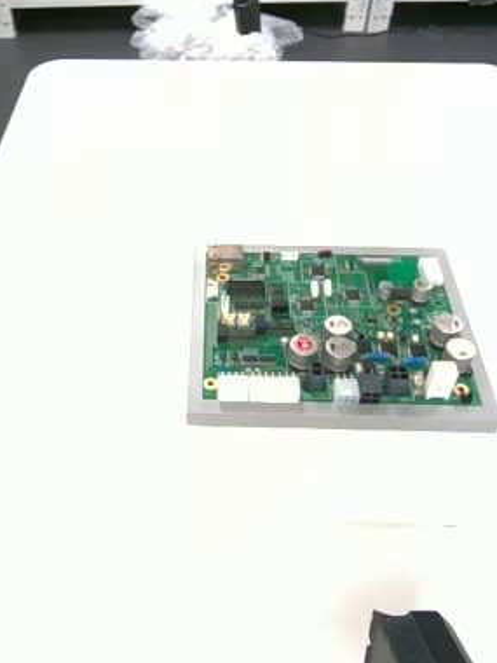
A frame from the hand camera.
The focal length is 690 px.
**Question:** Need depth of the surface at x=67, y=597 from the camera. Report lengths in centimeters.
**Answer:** 49.0 centimeters

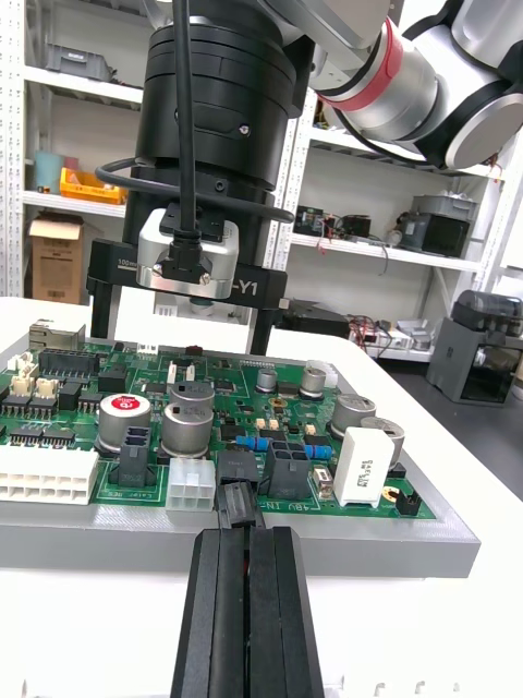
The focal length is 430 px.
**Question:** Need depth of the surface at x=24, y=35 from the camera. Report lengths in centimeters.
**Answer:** 194.5 centimeters

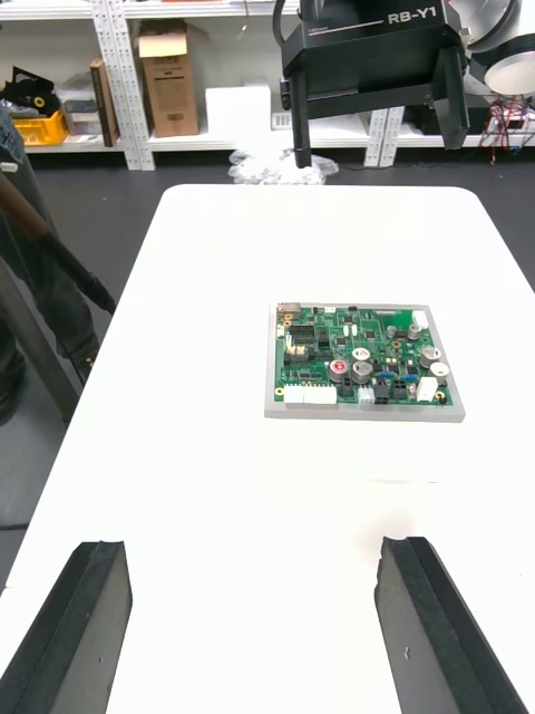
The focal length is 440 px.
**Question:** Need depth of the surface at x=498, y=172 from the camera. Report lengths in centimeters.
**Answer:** 261.2 centimeters

